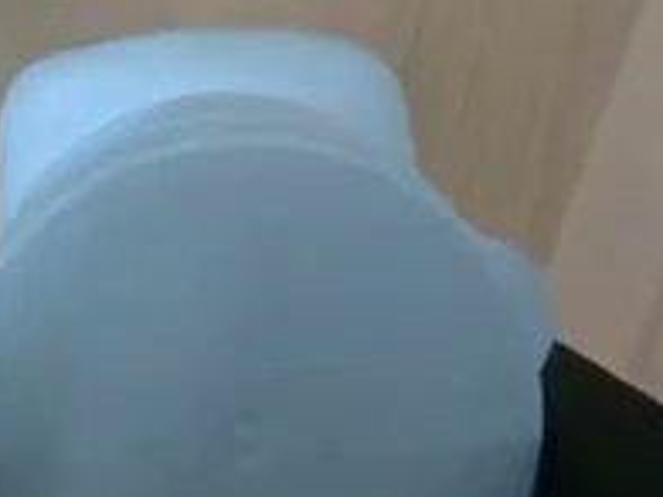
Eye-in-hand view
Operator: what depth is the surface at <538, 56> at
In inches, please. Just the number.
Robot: 11.8
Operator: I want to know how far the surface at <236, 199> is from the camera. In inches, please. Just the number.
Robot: 2.8
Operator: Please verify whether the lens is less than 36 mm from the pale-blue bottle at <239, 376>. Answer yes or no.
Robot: no
